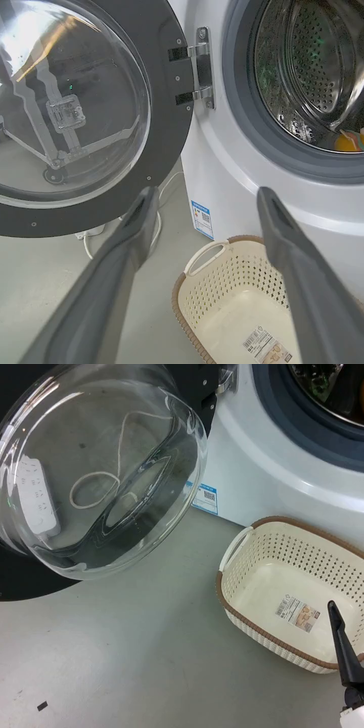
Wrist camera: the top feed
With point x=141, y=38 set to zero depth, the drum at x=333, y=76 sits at twenty-five centimetres.
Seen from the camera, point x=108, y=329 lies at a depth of six centimetres.
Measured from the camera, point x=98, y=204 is forty-six centimetres away.
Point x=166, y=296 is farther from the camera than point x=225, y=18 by twenty-three centimetres.
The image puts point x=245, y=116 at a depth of forty-four centimetres.
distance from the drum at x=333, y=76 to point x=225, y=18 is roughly forty-one centimetres
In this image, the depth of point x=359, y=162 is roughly thirty-three centimetres.
